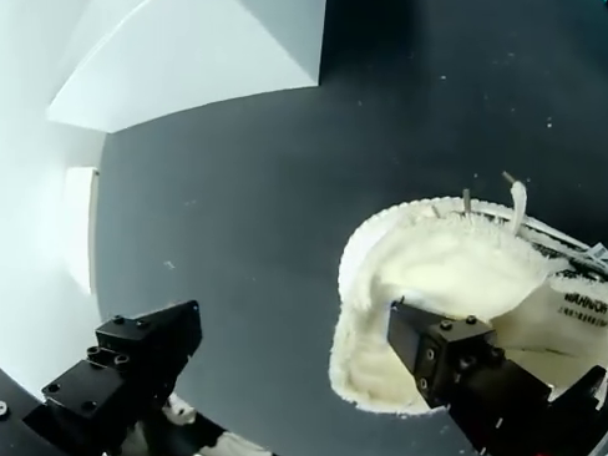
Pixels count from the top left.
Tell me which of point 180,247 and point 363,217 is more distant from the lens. point 180,247
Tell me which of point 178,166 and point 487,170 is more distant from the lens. point 178,166
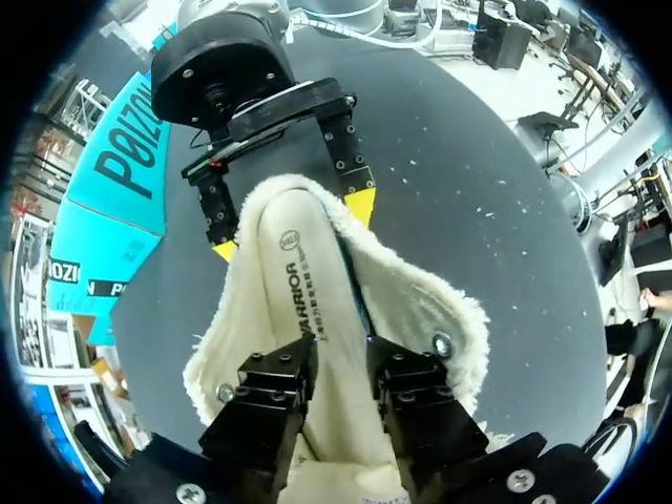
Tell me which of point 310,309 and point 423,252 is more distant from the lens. point 423,252
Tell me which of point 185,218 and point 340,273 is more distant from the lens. point 185,218
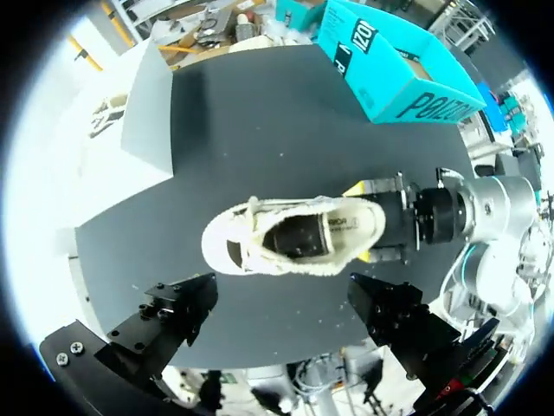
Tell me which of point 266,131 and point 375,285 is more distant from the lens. point 266,131
